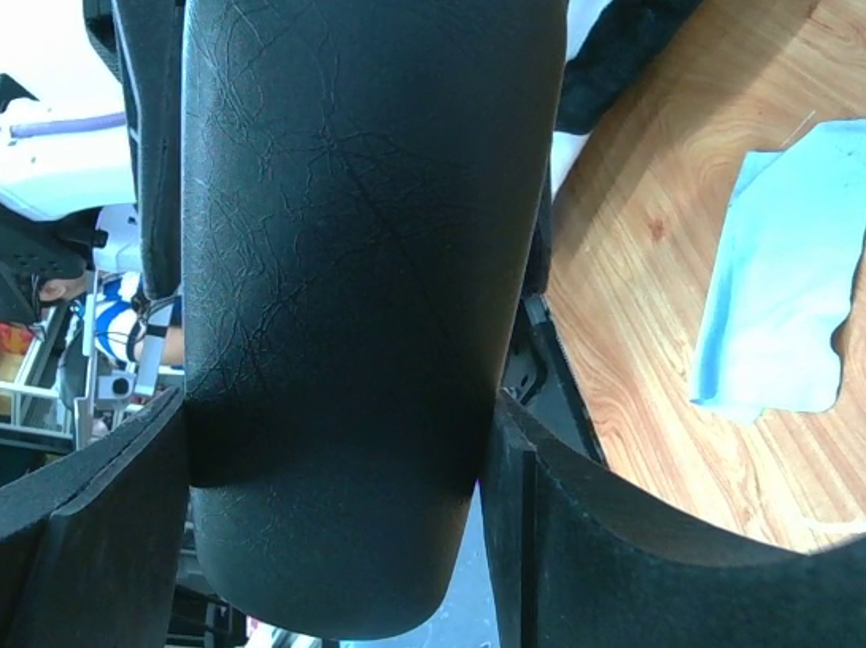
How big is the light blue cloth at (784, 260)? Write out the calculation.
Physical size ≈ 14.0 cm
Opposite edges: (758, 415), (806, 135)
Size in the image = sqrt((806 - 758)^2 + (415 - 135)^2) = 284 px
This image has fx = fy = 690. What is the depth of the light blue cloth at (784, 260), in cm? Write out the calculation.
Distance from the camera = focal length * physical size / size in the image = 690 * 14.0 / 284 = 34.0 cm
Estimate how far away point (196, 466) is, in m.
0.129
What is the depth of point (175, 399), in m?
0.129
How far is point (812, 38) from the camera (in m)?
0.350
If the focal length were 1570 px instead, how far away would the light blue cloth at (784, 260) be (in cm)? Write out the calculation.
Distance from the camera = focal length * physical size / size in the image = 1570 * 14.0 / 284 = 77.4 cm
